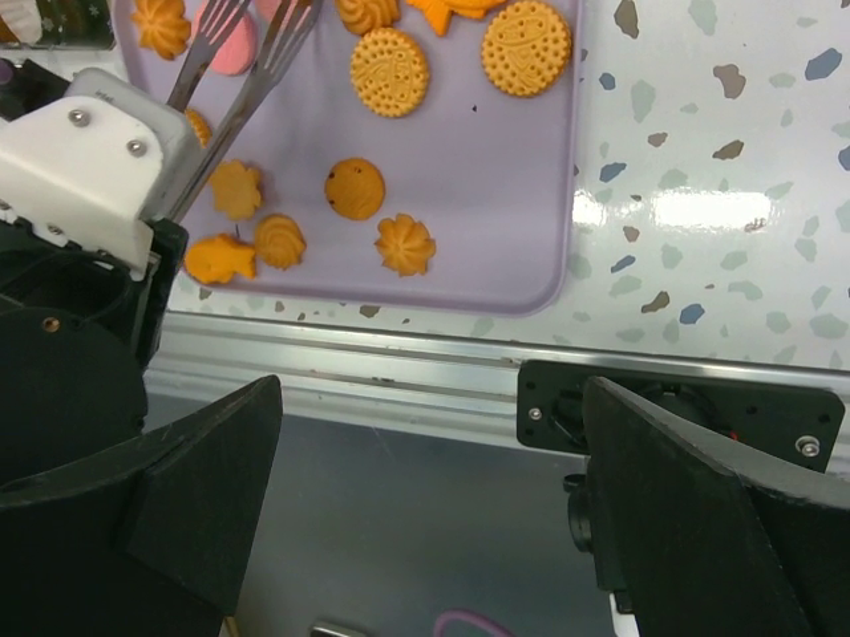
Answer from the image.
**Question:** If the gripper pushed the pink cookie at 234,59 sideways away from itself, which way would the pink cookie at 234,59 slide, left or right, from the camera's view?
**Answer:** left

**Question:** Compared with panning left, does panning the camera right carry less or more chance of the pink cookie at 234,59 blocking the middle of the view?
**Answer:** less

